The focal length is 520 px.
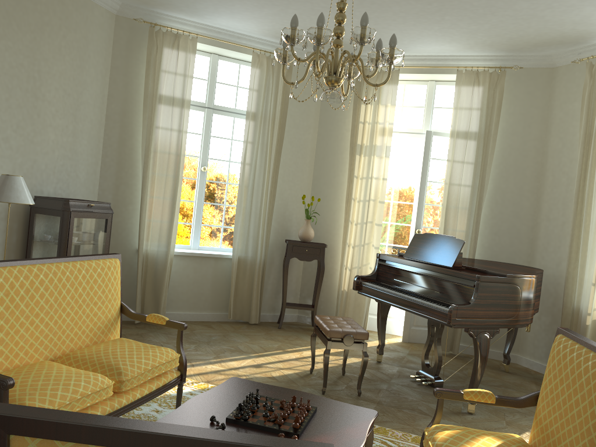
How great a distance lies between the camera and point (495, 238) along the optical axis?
6.21 meters

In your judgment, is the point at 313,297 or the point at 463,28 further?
the point at 313,297

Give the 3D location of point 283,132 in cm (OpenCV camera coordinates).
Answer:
(-18, -116, 658)

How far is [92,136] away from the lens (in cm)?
571

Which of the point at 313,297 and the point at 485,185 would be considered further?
the point at 313,297

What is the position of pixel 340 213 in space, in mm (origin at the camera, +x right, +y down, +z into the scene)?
(569, -128, 6866)

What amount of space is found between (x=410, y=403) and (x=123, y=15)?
5.09m

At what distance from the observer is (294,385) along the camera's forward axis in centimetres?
449

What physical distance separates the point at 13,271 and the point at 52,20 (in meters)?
3.36

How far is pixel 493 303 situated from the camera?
13.8ft

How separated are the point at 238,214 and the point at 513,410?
12.1 feet

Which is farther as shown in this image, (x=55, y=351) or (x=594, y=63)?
(x=594, y=63)

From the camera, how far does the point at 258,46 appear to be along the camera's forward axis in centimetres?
653

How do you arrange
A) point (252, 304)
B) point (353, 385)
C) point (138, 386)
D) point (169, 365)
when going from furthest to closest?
point (252, 304)
point (353, 385)
point (169, 365)
point (138, 386)

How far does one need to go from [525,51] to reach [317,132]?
268 cm

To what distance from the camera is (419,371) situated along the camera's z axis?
506 cm

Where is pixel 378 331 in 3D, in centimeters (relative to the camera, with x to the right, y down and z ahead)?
(86, 115, 551)

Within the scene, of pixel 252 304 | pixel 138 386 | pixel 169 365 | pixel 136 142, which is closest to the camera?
pixel 138 386

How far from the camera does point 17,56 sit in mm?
4720

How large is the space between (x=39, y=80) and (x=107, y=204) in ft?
4.38

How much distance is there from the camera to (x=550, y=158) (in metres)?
5.93

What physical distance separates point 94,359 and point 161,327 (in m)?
3.10

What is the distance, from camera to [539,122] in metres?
6.05
